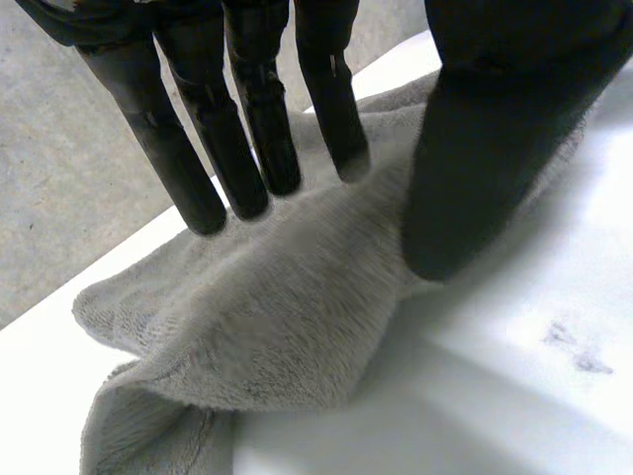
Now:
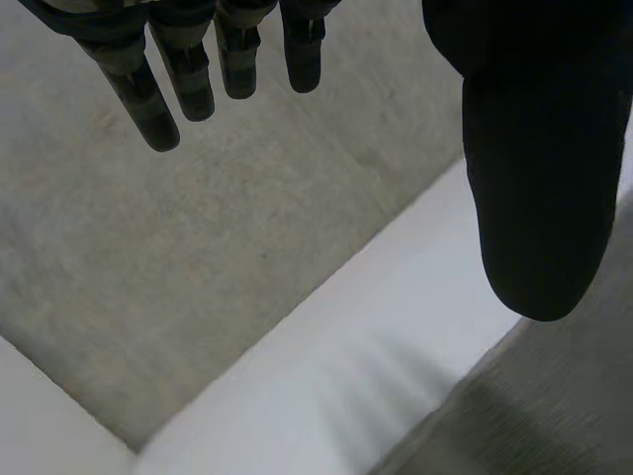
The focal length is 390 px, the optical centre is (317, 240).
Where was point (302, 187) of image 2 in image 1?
[79, 158]
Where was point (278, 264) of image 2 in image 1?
[47, 237]
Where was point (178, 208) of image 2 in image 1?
out of view
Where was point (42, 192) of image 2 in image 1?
out of view
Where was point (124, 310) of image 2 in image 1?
out of view
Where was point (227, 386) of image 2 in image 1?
out of view
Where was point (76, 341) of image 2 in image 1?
out of view
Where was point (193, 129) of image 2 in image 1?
out of view
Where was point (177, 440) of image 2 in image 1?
out of view
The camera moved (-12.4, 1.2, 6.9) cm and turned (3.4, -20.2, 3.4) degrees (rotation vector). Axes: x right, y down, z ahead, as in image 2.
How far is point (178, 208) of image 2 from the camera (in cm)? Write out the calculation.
Same point in image 1: out of view, so can't triangulate
Estimated depth ≈ 60.4 cm
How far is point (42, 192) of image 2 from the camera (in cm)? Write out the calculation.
Same point in image 1: out of view, so can't triangulate
Estimated depth ≈ 56.0 cm
